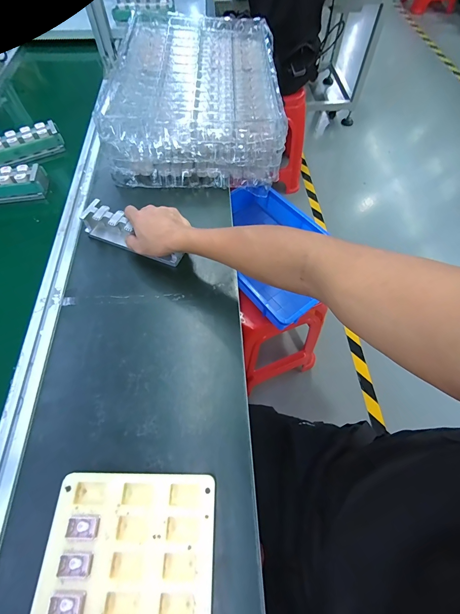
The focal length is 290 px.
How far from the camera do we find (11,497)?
35.6 cm

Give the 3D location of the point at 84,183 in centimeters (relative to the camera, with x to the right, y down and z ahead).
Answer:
(-31.7, -26.8, 63.4)

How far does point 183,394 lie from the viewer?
1.374ft

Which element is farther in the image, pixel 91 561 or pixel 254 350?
pixel 254 350

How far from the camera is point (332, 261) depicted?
0.29m

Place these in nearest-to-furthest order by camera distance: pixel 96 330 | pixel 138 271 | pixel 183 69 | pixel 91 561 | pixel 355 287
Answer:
pixel 355 287 → pixel 91 561 → pixel 96 330 → pixel 138 271 → pixel 183 69

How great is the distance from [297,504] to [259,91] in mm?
781

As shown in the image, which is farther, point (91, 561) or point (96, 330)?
point (96, 330)

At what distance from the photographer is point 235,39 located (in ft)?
2.48

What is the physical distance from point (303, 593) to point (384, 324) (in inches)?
15.05

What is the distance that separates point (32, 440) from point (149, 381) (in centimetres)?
16.4

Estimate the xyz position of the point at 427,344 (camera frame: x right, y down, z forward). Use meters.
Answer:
(0.131, 0.025, 0.196)

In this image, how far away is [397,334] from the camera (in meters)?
0.22

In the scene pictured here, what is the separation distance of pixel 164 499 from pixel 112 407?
141 millimetres

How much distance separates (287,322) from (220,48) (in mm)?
702

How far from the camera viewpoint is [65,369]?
1.426 ft

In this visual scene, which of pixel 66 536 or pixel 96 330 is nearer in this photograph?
pixel 66 536

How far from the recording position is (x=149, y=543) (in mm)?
322

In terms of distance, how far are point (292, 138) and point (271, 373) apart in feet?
3.86

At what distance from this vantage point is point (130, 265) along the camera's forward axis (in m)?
0.53

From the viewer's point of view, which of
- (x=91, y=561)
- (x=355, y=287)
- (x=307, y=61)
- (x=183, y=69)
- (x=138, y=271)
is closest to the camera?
(x=355, y=287)

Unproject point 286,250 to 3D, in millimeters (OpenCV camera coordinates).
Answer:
(63, -63, 329)

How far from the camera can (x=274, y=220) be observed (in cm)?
92.5
